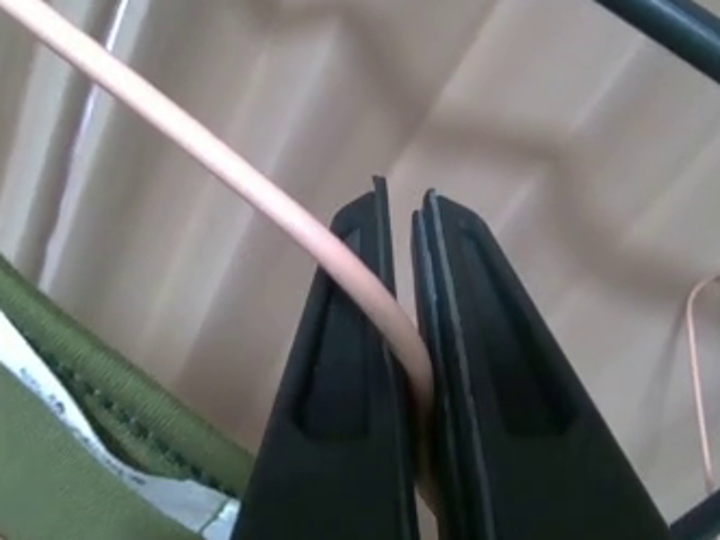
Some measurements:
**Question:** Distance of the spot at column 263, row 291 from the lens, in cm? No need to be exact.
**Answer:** 71 centimetres.

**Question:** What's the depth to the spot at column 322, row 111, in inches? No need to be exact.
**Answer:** 23 inches.

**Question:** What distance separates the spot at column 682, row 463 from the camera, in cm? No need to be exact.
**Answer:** 63 centimetres.

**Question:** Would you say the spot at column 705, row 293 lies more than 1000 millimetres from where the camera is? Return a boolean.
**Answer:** False

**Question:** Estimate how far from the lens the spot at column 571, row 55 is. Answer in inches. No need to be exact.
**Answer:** 20 inches.

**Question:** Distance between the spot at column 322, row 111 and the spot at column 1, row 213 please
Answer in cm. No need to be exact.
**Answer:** 40 centimetres.

